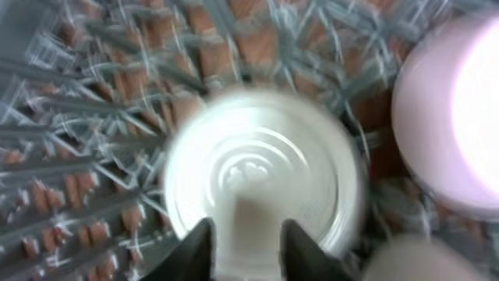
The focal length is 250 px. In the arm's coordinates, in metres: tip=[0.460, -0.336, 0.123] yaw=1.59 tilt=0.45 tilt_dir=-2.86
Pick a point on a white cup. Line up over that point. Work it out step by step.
White cup: pixel (265, 172)
Where the gripper would land: (253, 213)
Gap right in the picture: about 0.005 m
Gap up in the picture: about 0.020 m
Picture right, in the arm's axes = (cos(yaw), sin(yaw)) = (cos(1.59), sin(1.59)) = (-0.019, 1.000)
Picture up, in the arm's axes = (-sin(yaw), cos(yaw)) = (-1.000, -0.019)
Move = gap right * picture right + gap up * picture up = 0.005 * (-0.019, 1.000) + 0.020 * (-1.000, -0.019) = (-0.020, 0.005) m
New position = tip + move = (0.460, -0.336) + (-0.020, 0.005) = (0.440, -0.331) m
Length of the move = sqrt((-0.020)^2 + 0.005^2) = 0.021 m
Lined up before the move (within 0.02 m)? 0.021 >= 0.02, so no
